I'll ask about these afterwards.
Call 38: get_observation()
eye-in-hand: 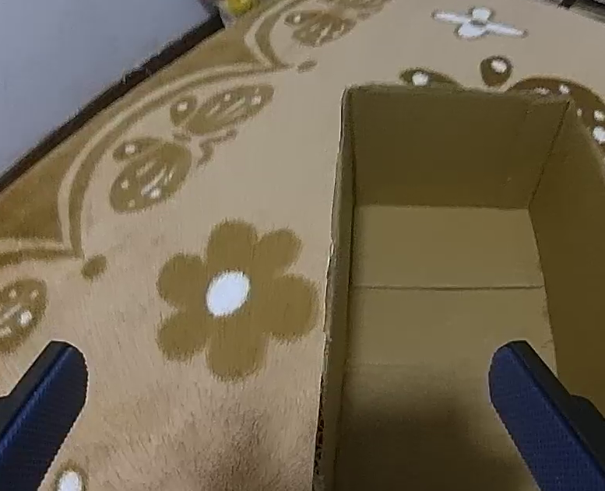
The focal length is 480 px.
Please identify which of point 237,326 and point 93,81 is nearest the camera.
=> Pretty sure it's point 237,326.
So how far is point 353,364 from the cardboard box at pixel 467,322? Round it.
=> approx 8 cm
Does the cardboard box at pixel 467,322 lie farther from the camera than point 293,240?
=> No
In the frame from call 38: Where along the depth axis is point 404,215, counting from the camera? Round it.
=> About 35 cm.
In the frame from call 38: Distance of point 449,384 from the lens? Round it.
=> I'd estimate 27 cm.
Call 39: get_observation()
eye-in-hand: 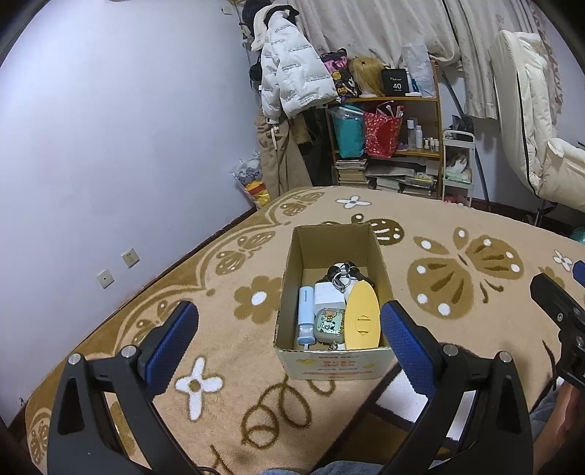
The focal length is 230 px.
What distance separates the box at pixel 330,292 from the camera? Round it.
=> 37 cm, roughly.
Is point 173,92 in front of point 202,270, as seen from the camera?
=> No
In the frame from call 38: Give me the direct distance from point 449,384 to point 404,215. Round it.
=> Somewhere around 13 cm.
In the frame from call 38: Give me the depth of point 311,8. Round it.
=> 60 cm or so.
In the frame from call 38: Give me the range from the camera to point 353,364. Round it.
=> The depth is 29 cm.
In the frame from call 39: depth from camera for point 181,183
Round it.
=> Close to 122 cm.
